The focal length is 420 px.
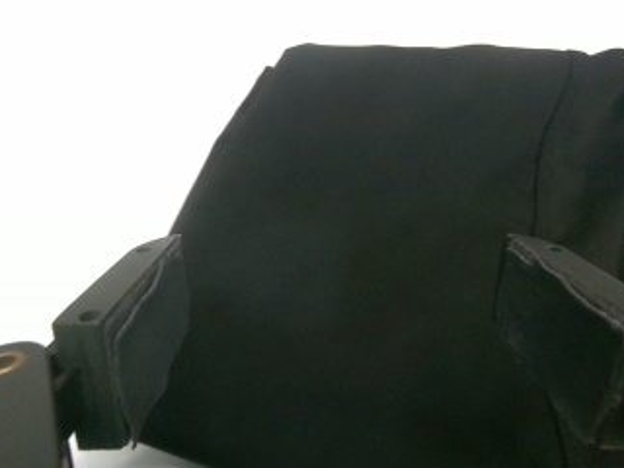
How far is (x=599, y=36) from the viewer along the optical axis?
0.227 meters

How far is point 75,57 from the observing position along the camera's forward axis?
0.517ft

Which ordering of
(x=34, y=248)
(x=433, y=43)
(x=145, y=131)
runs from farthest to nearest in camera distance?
(x=433, y=43)
(x=145, y=131)
(x=34, y=248)

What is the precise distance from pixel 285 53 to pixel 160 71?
0.172 ft

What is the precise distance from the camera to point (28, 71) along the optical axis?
0.495 feet

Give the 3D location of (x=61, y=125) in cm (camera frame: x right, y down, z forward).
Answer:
(-8.7, -3.7, 14.3)

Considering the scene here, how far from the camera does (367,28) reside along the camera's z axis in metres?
0.196

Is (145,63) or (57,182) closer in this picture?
(57,182)

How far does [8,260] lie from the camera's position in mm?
120

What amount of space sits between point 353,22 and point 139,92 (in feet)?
0.339

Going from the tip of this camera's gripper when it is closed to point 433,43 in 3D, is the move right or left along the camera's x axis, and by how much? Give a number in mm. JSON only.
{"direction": "right", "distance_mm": 52}

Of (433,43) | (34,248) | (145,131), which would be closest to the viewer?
(34,248)

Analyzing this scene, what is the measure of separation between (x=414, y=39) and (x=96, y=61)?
0.139 meters

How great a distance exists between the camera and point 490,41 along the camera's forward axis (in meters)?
0.212

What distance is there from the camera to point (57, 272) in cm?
12.1

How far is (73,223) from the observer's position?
12.9 centimetres

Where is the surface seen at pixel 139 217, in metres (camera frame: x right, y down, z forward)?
(-0.055, -0.005, 0.133)

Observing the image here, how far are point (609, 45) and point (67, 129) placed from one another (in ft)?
0.863

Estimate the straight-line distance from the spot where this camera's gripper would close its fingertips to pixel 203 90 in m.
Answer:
0.093

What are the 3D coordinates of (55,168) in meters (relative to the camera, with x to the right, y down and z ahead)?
(-0.084, -0.021, 0.136)

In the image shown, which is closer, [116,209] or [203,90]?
[116,209]

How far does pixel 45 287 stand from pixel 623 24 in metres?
0.303

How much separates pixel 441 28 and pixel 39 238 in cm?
19.4

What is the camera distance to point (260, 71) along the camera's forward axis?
0.173 metres

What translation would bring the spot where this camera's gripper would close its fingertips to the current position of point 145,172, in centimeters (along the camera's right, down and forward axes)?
(-6.3, -2.8, 2.7)

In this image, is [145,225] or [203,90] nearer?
[145,225]
